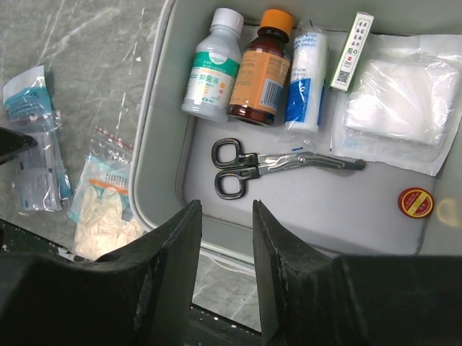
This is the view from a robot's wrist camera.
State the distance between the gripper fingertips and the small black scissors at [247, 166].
Roughly 14 cm.
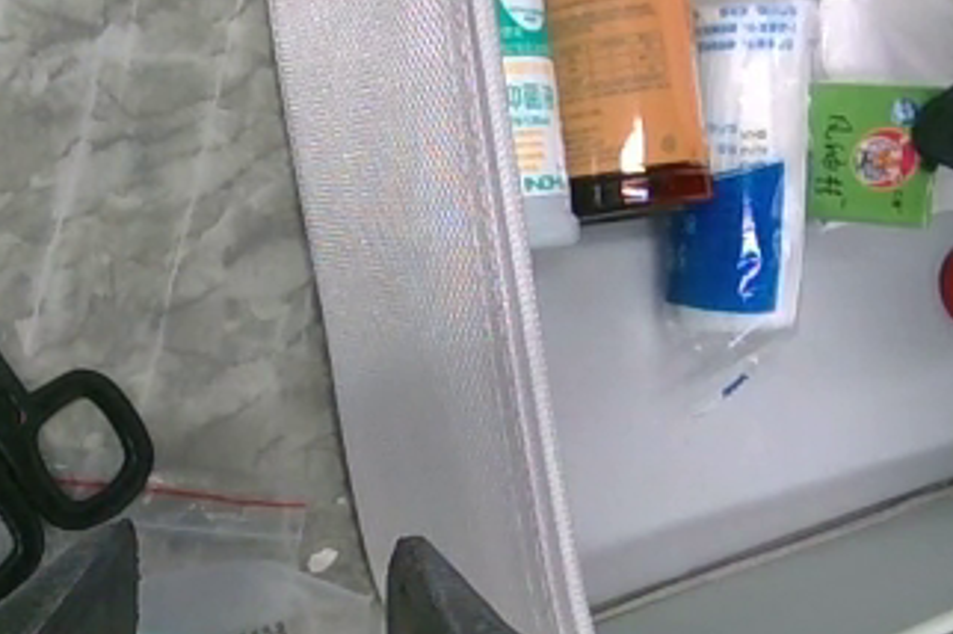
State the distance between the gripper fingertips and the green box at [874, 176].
Roughly 22 cm.
